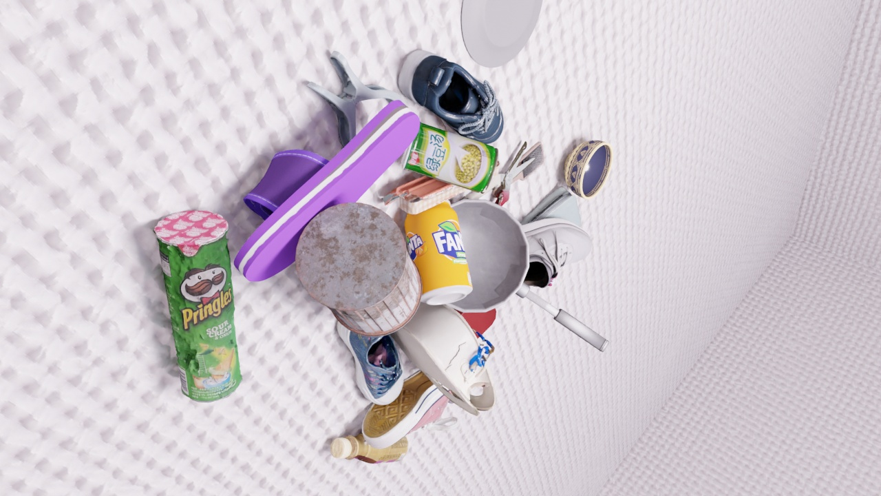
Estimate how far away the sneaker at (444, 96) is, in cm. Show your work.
Edge pixels: (401, 66), (502, 126)
Actual size across the view: about 16.2 cm
Apparent size = sqrt((502 - 401)^2 + (126 - 66)^2) = 117 px
Focal length: about 630 px
Distance from the camera = focal length * actual size / apparent size = 630 * 16.2 / 117 = 87.2 cm
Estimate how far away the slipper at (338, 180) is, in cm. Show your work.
Edge pixels: (244, 277), (413, 111)
Actual size across the view: about 27.3 cm
Apparent size = sqrt((413 - 244)^2 + (277 - 111)^2) = 237 px
Distance from the camera = focal length * actual size / apparent size = 630 * 27.3 / 237 = 72.6 cm
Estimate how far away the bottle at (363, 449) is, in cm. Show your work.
Edge pixels: (330, 446), (407, 451)
Actual size across the view: about 13.4 cm
Apparent size = sqrt((407 - 330)^2 + (451 - 446)^2) = 77 px
Distance from the camera = focal length * actual size / apparent size = 630 * 13.4 / 77 = 109.6 cm
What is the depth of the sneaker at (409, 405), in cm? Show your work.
Edge pixels: (366, 442), (436, 387)
Actual size across the view: about 15.8 cm
Apparent size = sqrt((436 - 366)^2 + (442 - 387)^2) = 89 px
Distance from the camera = focal length * actual size / apparent size = 630 * 15.8 / 89 = 111.8 cm
